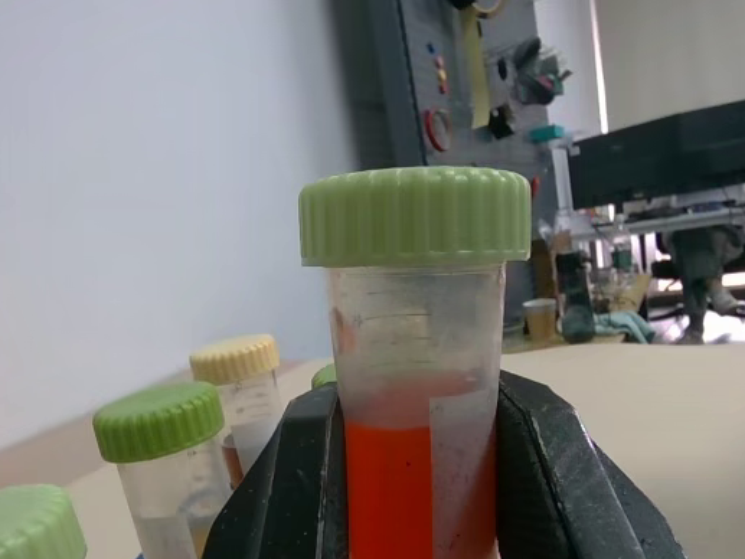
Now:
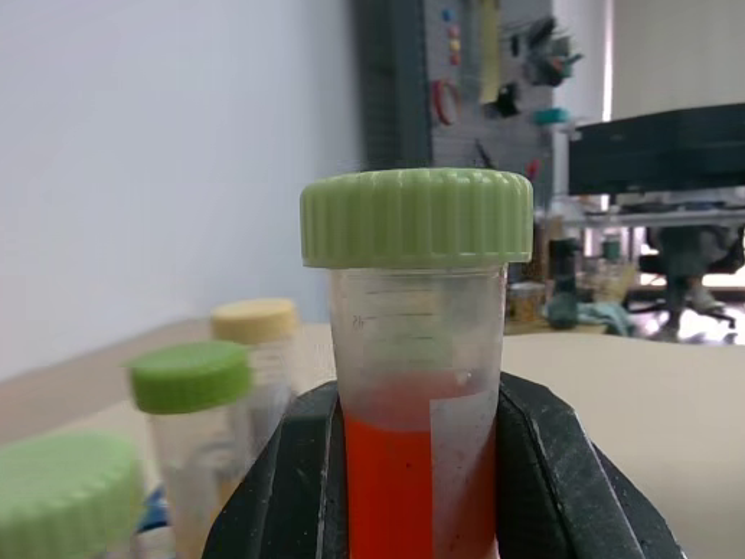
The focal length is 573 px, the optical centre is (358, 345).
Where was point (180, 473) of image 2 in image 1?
[156, 522]
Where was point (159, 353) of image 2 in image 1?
[128, 399]
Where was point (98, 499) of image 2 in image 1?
[30, 555]
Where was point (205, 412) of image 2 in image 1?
[175, 455]
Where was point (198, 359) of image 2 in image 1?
[165, 401]
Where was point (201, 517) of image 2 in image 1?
out of view
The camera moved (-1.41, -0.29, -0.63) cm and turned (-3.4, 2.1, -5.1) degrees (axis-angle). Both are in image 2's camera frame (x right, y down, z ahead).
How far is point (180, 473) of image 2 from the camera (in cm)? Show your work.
Same point in image 1: (156, 522)
Lens distortion: small
Corrected for the turn = (156, 522) rotated by (3.4, -2.1, 5.1) degrees = (122, 468)
Disparity in x = 122 − 180 = -58 px
Pixels from centre = 122 − 358 = -236 px
Depth = (focal length × move right − pixels from centre × move ahead) ÷ disparity = (573 × (-1.41) − (-236) × (-0.63)) ÷ (-58) = (-807.93 − 148.68) ÷ (-58) = -956.61 ÷ (-58) = 16.5 cm
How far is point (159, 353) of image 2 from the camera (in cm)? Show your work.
Same point in image 1: (128, 399)
Lens distortion: small
Corrected for the turn = (128, 399) rotated by (3.4, -2.1, 5.1) degrees = (101, 344)
Disparity in x = 101 − 159 = -58 px
Pixels from centre = 101 − 358 = -257 px
Depth = (focal length × move right − pixels from centre × move ahead) ÷ disparity = (573 × (-1.41) − (-257) × (-0.63)) ÷ (-58) = (-807.93 − 161.91) ÷ (-58) = -969.84 ÷ (-58) = 16.7 cm
